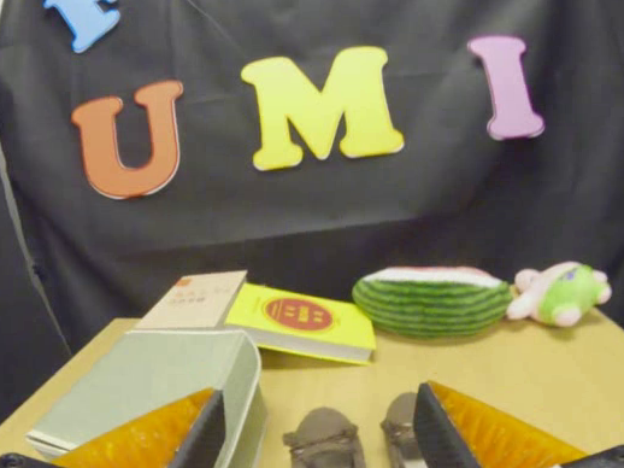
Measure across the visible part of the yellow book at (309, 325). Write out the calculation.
True size ~ 27.0 cm
Edge pixels: (229, 310), (373, 337)
Size in the image = sqrt((373 - 229)**2 + (337 - 310)**2) = 147 px
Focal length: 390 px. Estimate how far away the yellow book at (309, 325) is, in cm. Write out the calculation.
Distance = focal length * true size / size in the image = 390 * 27.0 / 147 = 71.6 cm
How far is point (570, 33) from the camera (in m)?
0.76
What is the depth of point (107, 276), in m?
0.97
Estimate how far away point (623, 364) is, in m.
0.47
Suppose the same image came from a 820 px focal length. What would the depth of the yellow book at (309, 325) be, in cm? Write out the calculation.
Distance = focal length * true size / size in the image = 820 * 27.0 / 147 = 150.6 cm
